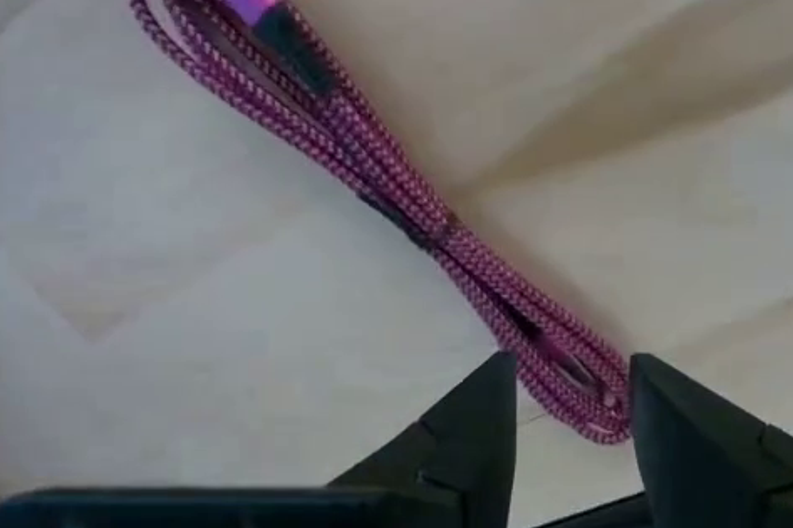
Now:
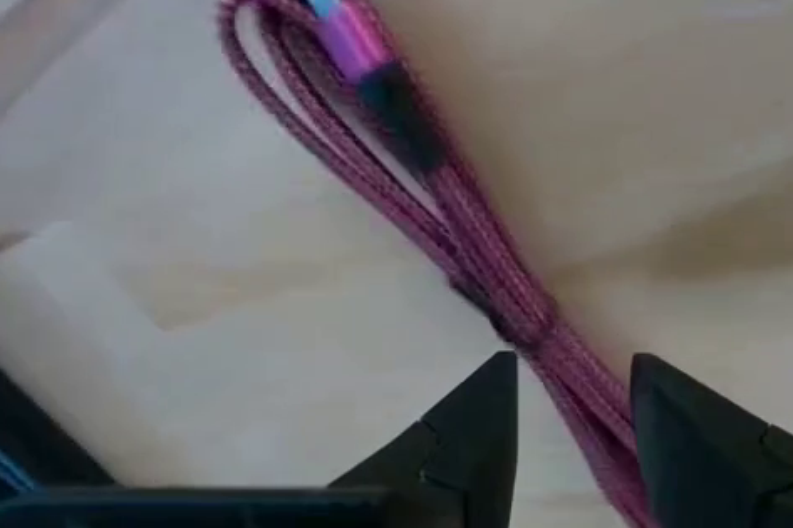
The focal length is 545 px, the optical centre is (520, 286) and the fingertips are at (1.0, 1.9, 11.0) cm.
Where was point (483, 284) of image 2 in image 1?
[390, 197]
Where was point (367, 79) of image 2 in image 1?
[263, 18]
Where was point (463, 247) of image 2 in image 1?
[368, 167]
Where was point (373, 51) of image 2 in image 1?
out of view
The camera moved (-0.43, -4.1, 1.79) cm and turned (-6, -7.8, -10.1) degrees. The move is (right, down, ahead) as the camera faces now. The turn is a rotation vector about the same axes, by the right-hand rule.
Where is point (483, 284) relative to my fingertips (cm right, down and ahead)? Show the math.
Match in image 1: (390, 197)
Lens distortion: small
Without the rotation = (390, 197) rotated by (6, 7.8, 10.1) degrees = (486, 125)
Shift in y = 125 - 284 = -159 px
Pixels from centre = 125 - 286 = -161 px
Depth = (focal length · move down - pixels from centre · move ahead) / shift = (545 · (-4.1) - (-161) · 1.79) / (-159) = (-2234.5 - (-288.19)) / (-159) = -1946.31 / (-159) = 12.2 cm
Right of the camera = (x - centre x) · depth / focal length = (483 - 520) · 12.2 / 545 = -0.8 cm
Down from the camera = (y - centre y) · depth / focal length = (284 - 286) · 12.2 / 545 = 0.0 cm
From the fingertips = (right, down, depth) - fingertips = (-0.8, 0.0, 12.2) - (1.0, 1.9, 11.0) = (-1.8, -1.9, 1.2) cm
Is that point where the fingertips would close? no
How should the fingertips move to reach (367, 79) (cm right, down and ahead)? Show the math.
Match in image 1: (263, 18)
Lens distortion: small
Without the rotation = (263, 18) rotated by (6, 7.8, 10.1) degrees = (391, -78)
Shift in y = -78 - 79 = -157 px
Pixels from centre = -78 - 286 = -364 px
Depth = (focal length · move down - pixels from centre · move ahead) / shift = (545 · (-4.1) - (-364) · 1.79) / (-157) = (-2234.5 - (-651.56)) / (-157) = -1582.94 / (-157) = 10.1 cm
Right of the camera = (x - centre x) · depth / focal length = (367 - 520) · 10.1 / 545 = -2.8 cm
Down from the camera = (y - centre y) · depth / focal length = (79 - 286) · 10.1 / 545 = -3.8 cm
From the fingertips = (right, down, depth) - fingertips = (-2.8, -3.8, 10.1) - (1.0, 1.9, 11.0) = (-3.8, -5.7, -0.9) cm
Is that point where the fingertips would close? no
